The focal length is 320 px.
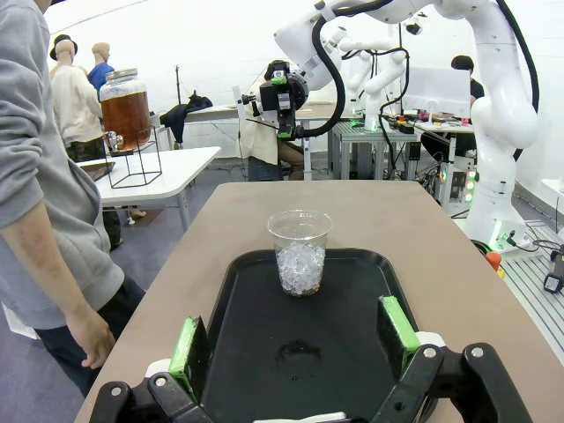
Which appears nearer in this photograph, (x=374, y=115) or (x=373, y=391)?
(x=373, y=391)

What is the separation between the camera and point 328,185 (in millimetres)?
872

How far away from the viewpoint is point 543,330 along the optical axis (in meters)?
0.46

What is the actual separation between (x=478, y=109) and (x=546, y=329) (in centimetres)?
54.8

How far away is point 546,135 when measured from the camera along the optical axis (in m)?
2.27

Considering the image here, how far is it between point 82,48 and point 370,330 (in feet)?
16.16

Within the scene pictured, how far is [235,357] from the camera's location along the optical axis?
14.13 inches

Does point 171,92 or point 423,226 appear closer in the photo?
point 423,226

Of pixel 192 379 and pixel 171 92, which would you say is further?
pixel 171 92

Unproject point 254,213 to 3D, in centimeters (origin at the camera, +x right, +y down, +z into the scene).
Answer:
(-6.7, -0.8, 73.2)

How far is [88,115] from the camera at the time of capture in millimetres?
1949

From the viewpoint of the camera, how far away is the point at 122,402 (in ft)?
0.28

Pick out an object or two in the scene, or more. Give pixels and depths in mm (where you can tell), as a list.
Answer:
- cup [300, 251]: 408 mm
- big glass dispenser jar [126, 110]

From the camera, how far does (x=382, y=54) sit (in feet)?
6.62

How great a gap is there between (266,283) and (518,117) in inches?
25.20

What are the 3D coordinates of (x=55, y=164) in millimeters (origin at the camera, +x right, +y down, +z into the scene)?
(-383, -88, 435)

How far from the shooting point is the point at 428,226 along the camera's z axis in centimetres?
64.0

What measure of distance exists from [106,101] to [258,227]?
25.26 inches
